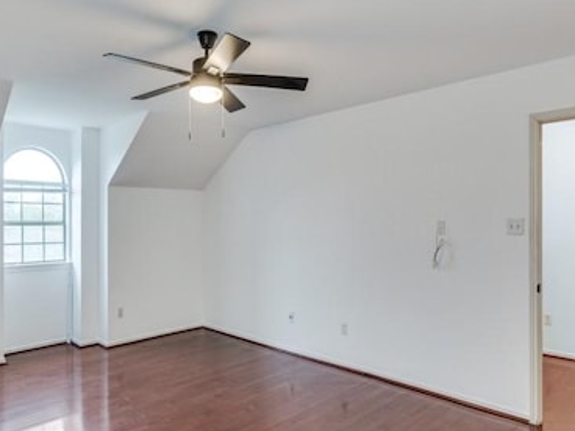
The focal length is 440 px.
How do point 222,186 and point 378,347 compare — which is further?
point 222,186

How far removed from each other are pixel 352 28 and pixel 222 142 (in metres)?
2.79

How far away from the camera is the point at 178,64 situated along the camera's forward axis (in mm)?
3076

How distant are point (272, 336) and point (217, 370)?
0.97 meters

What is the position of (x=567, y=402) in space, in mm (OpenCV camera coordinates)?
(2192, 1486, 3754)

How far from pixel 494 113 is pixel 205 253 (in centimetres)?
373

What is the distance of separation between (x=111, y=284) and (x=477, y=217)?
12.4 ft

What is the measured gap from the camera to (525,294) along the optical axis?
11.1 ft

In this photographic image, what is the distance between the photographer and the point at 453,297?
12.2 feet

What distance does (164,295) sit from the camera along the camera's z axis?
5.41 meters

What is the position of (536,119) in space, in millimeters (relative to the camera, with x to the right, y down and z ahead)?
(1732, -675, 3365)

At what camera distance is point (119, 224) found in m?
4.98

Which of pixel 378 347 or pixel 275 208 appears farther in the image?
pixel 275 208

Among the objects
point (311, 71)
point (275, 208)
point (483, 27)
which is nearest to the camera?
point (483, 27)

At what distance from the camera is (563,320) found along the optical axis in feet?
16.3

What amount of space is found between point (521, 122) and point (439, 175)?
0.67m

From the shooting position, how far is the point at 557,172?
510 cm

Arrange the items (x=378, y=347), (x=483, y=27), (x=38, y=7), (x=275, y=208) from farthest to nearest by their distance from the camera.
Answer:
1. (x=275, y=208)
2. (x=378, y=347)
3. (x=483, y=27)
4. (x=38, y=7)

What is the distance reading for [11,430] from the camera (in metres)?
2.84

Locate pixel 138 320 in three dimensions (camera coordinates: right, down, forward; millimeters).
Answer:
(-1815, 1272, 5127)

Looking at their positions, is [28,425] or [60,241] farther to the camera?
[60,241]

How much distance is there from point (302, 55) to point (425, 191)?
162cm

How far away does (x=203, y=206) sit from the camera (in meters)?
5.83
